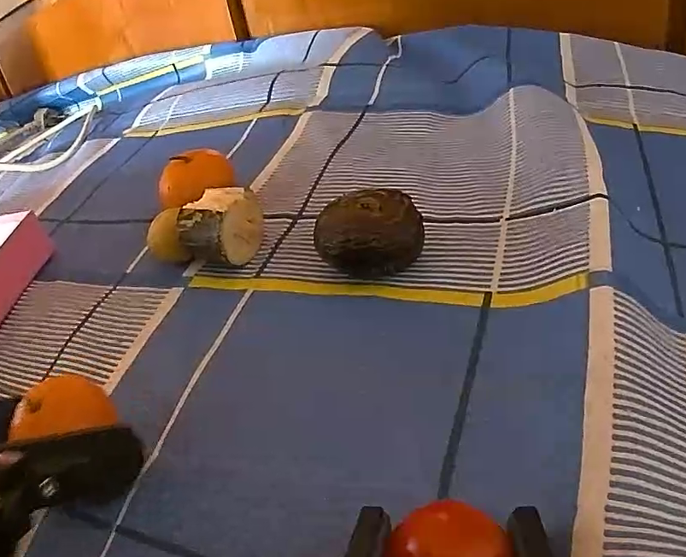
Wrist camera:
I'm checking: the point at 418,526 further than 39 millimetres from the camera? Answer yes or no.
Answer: Yes.
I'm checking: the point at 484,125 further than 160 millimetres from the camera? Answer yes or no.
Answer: Yes.
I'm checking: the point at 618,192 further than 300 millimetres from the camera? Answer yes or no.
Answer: No.
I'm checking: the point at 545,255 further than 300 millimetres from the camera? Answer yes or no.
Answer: No.
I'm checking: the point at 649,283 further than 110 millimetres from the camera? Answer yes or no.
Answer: Yes.
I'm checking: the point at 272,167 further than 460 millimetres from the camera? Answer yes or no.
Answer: No.
